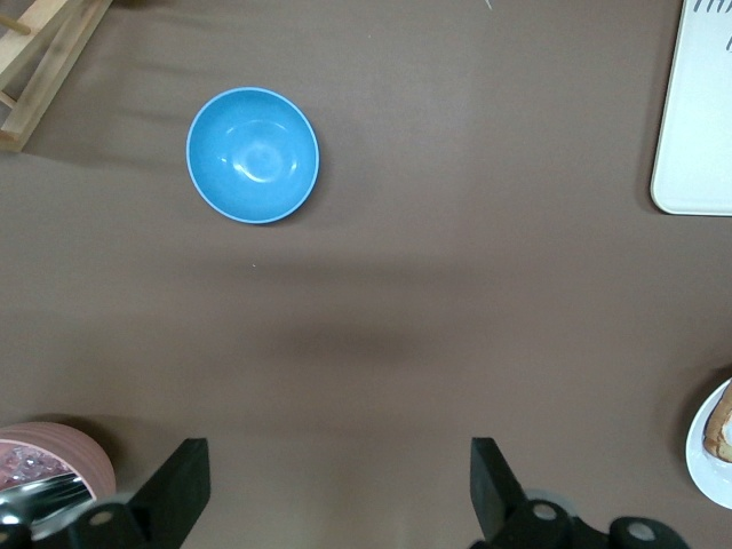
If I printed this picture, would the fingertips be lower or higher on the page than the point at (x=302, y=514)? higher
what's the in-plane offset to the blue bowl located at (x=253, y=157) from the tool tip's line left by 12 centimeters and up by 17 centimeters
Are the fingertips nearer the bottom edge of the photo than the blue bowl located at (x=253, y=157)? yes
